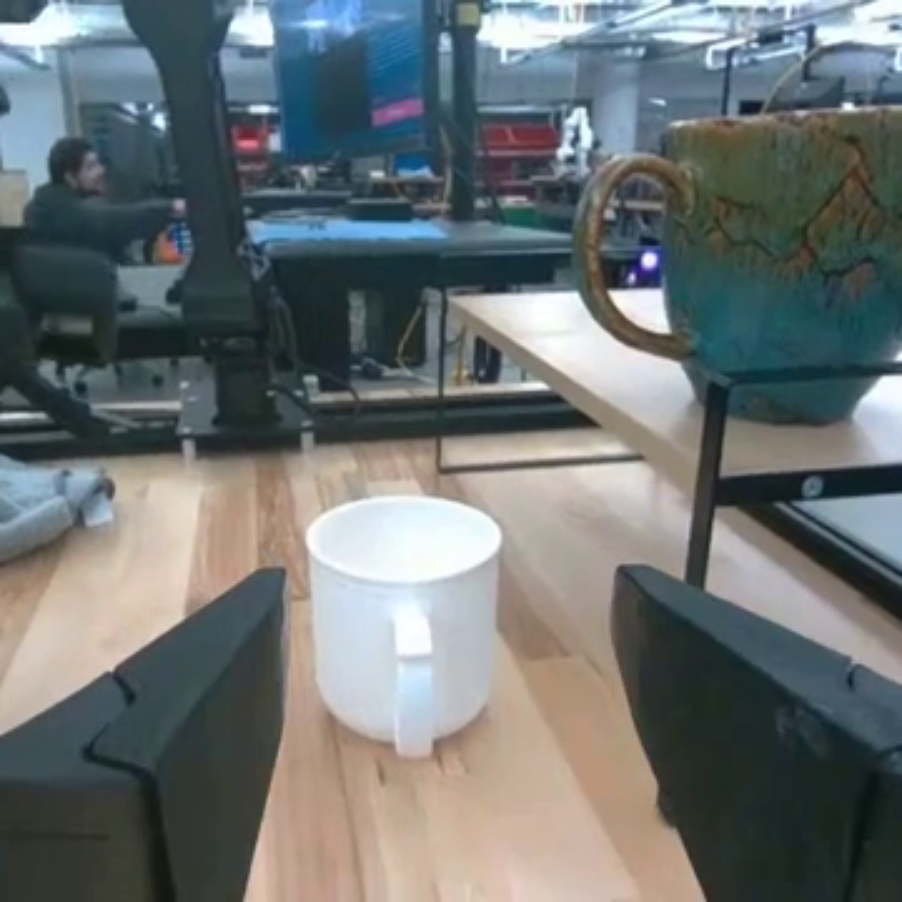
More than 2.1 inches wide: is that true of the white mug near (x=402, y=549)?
Yes.

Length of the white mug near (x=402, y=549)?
~4.8 inches.

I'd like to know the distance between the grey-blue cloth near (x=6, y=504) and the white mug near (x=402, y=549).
~11.8 inches.

